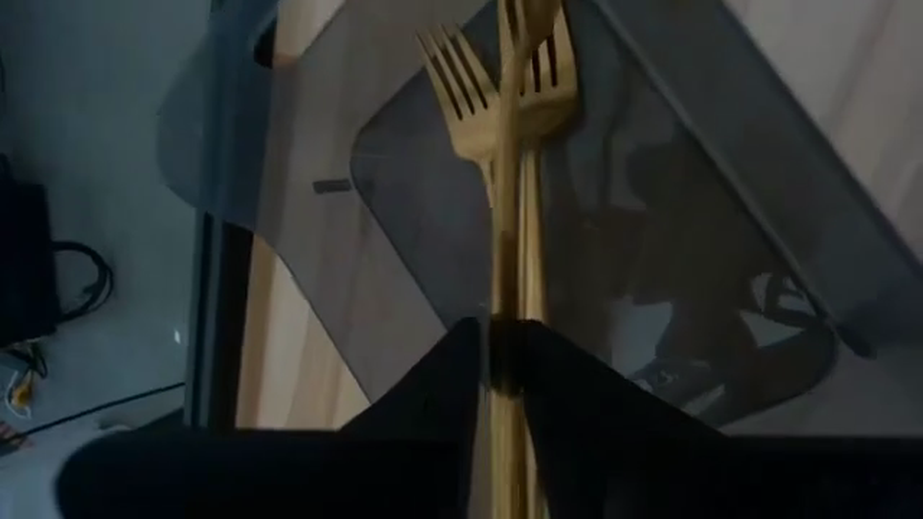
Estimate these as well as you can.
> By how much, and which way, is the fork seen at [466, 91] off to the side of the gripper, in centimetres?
left: 1.0 cm
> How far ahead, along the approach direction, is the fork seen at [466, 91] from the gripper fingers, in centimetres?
about 9.1 cm
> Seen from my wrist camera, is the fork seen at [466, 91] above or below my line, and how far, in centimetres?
up: 5.7 cm
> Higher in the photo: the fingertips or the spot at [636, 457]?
the fingertips
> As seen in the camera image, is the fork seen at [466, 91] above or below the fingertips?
above
